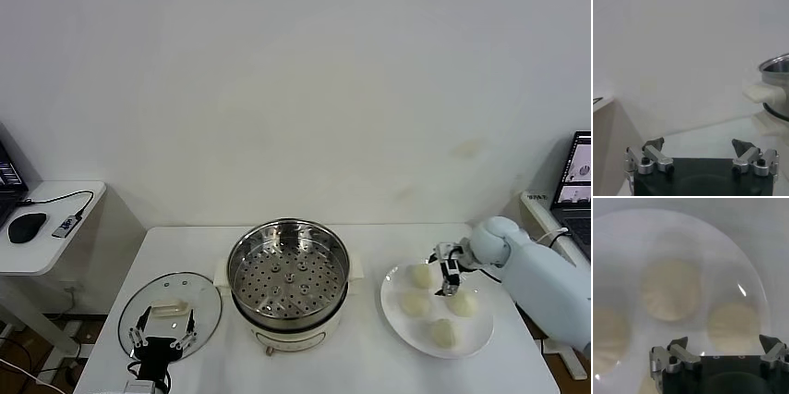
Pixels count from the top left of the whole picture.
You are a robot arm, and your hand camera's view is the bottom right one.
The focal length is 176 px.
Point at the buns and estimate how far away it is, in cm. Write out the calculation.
Location: (672, 290)
Edge pixels: (671, 259), (671, 321)
Size in the image = 321 − 259 = 62 px
Real size ≈ 8.7 cm
Depth = focal length × real size / size in the image = 176 × 8.7 / 62 = 24.7 cm
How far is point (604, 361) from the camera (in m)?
0.22
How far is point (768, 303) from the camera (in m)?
0.30
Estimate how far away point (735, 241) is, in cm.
28.4
